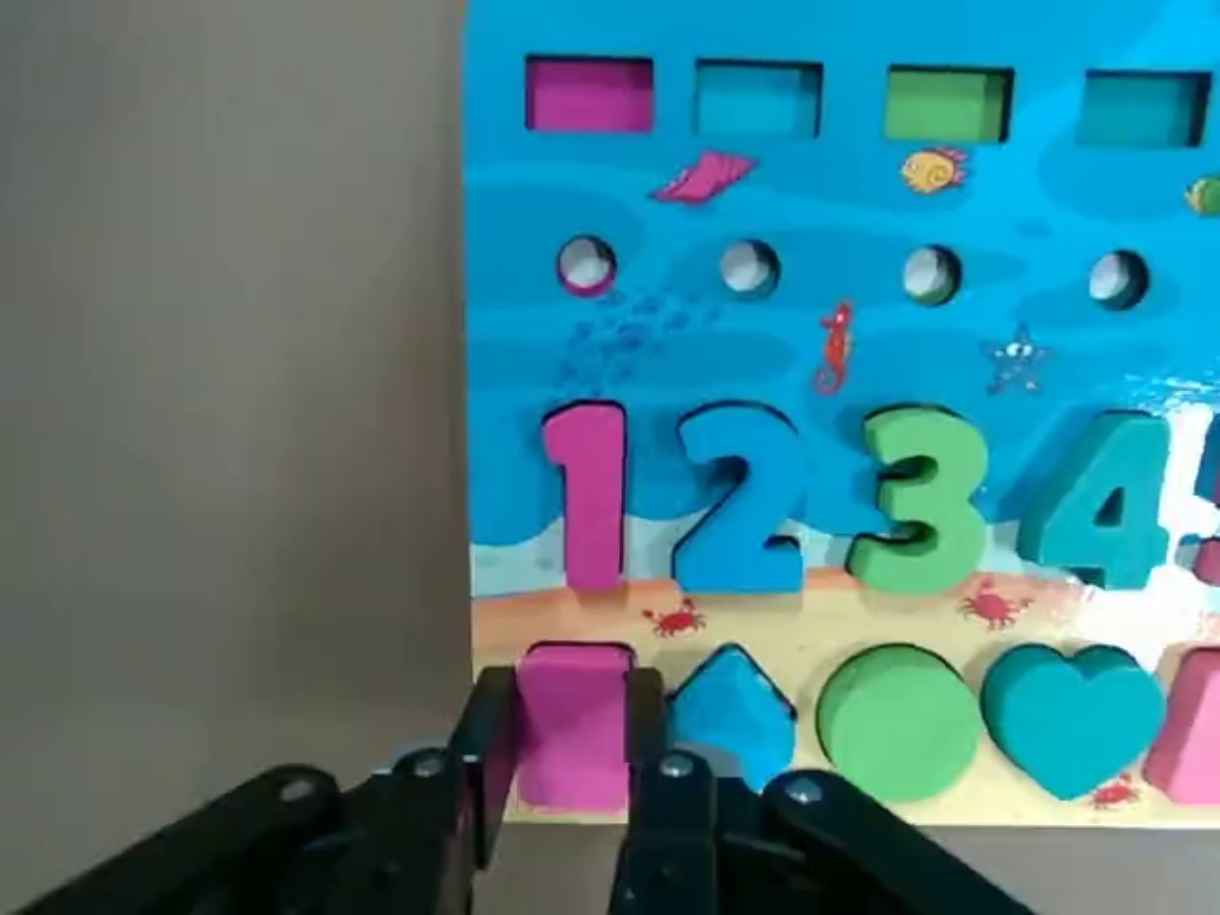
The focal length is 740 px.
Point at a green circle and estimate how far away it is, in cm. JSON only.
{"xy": [896, 721], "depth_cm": 15.8}
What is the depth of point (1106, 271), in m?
0.149
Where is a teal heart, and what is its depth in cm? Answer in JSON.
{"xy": [1072, 710], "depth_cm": 15.7}
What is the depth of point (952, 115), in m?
0.144
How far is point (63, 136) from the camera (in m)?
0.145
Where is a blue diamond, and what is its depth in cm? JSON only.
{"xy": [742, 706], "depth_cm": 15.8}
